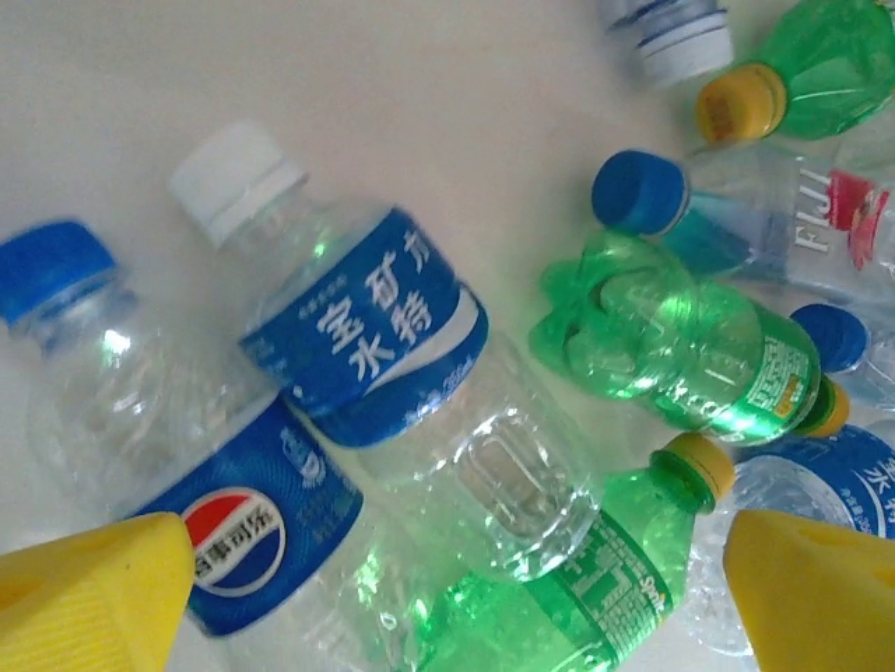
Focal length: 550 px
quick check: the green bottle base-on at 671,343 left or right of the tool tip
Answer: right
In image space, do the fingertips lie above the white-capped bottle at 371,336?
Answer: no
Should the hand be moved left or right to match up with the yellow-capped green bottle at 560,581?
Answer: right
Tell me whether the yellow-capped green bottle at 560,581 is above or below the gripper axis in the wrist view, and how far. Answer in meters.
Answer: down 0.086
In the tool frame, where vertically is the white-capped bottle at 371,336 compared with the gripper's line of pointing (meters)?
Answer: up 0.010
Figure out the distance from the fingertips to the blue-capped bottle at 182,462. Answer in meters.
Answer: 0.083
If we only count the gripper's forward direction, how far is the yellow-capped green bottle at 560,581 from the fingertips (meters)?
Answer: 0.064
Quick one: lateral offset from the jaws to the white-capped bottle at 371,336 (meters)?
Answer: left 0.022
